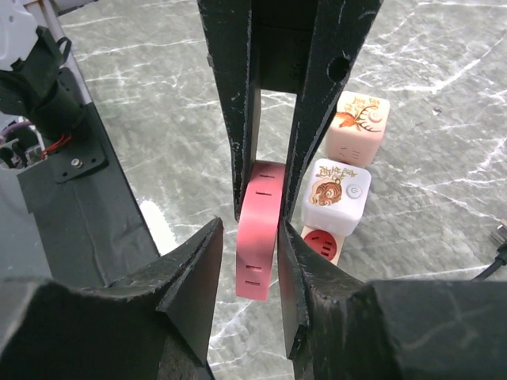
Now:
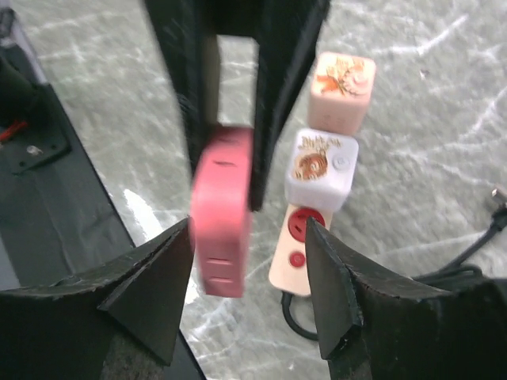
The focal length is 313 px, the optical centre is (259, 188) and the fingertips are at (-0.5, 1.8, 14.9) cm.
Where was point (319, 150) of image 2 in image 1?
[335, 179]
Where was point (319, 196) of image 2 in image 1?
[333, 221]
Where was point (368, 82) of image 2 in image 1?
[383, 120]
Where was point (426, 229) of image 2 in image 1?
[433, 258]
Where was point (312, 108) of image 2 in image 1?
[330, 140]
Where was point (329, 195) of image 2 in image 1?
[342, 220]
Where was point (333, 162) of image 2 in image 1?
[347, 191]
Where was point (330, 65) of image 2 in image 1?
[348, 103]
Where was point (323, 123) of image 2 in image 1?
[340, 154]
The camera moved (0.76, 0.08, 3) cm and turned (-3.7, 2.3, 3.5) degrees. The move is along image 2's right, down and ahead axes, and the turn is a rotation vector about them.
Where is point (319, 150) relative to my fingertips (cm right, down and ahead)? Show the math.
Match in image 1: (335, 179)
Lens distortion: small
With the camera's turn undone = (335, 179) rotated by (3.7, -2.3, -3.5) degrees = (321, 155)
Parallax in y = 155 - 150 = 5 px, too small to triangulate
Estimated depth ≈ 27.1 cm
Right of the camera = (x - centre x) × depth / focal length = (319 - 259) × 27.1 / 313 = 5.2 cm
Down from the camera = (y - centre y) × depth / focal length = (150 - 188) × 27.1 / 313 = -3.3 cm
From the fingertips = (right, down, depth) - fingertips = (5.2, -3.3, 27.1) - (-0.5, 1.8, 14.9) = (5.7, -5.1, 12.2) cm
Between the fingers? no
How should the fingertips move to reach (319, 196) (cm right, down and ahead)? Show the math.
Match in image 1: (333, 221)
Lens distortion: small
With the camera's turn undone = (333, 221) rotated by (3.7, -2.3, -3.5) degrees = (321, 196)
Parallax in x = 321 - 319 = 2 px, too small to triangulate
Estimated depth ≈ 27.3 cm
Right of the camera = (x - centre x) × depth / focal length = (319 - 259) × 27.3 / 313 = 5.2 cm
Down from the camera = (y - centre y) × depth / focal length = (196 - 188) × 27.3 / 313 = 0.7 cm
From the fingertips = (right, down, depth) - fingertips = (5.2, 0.7, 27.3) - (-0.5, 1.8, 14.9) = (5.7, -1.1, 12.4) cm
Between the fingers? no
